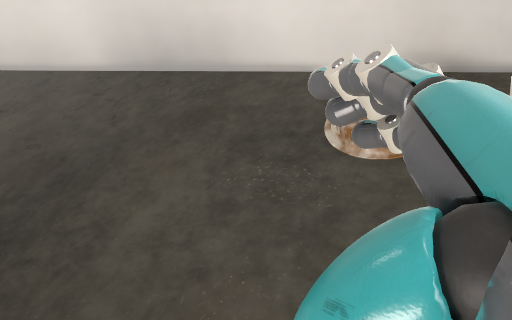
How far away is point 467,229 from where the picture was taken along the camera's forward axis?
5.6cm

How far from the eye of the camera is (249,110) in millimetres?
784

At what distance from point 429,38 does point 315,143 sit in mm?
261

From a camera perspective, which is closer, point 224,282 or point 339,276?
point 339,276

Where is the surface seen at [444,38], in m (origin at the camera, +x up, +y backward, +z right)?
(0.185, -0.740, 0.288)

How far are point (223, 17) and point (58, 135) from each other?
36.6 cm

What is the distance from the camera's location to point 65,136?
860mm

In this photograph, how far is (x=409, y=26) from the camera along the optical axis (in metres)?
0.751

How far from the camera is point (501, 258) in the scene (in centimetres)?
5.0

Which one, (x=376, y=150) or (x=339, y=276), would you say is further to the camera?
(x=376, y=150)

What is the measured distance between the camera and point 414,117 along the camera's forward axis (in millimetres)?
78

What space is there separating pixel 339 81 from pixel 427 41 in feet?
2.271

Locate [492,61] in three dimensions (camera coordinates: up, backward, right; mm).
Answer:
(149, -732, 357)

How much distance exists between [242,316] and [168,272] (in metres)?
0.113

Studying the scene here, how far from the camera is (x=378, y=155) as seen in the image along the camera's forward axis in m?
0.617

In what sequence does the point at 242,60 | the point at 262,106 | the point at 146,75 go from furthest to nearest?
the point at 146,75 → the point at 242,60 → the point at 262,106

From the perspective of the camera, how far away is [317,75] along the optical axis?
0.452 ft

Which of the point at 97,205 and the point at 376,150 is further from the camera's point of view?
the point at 97,205

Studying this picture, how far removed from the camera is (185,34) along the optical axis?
3.103 feet

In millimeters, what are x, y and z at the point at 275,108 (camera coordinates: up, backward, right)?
(82, -770, 31)

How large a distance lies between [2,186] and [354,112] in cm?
77.0

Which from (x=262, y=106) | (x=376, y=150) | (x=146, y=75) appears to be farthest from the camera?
(x=146, y=75)

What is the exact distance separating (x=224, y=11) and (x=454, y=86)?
0.841 m
